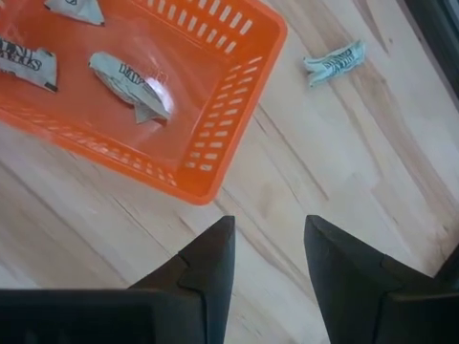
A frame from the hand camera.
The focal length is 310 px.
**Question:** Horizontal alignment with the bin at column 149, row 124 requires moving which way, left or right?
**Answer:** left

